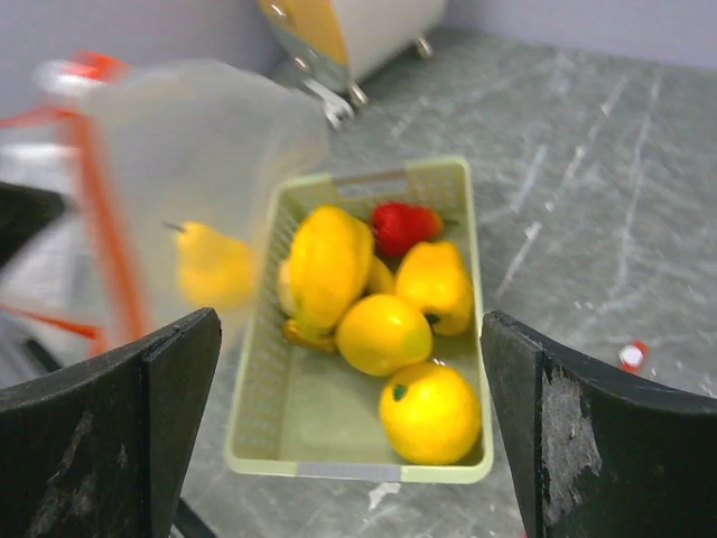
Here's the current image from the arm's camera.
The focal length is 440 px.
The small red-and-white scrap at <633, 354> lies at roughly 0.378 metres from the camera.
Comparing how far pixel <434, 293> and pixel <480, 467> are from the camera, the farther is pixel <434, 293>.
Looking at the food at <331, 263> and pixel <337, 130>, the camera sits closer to the food at <331, 263>.
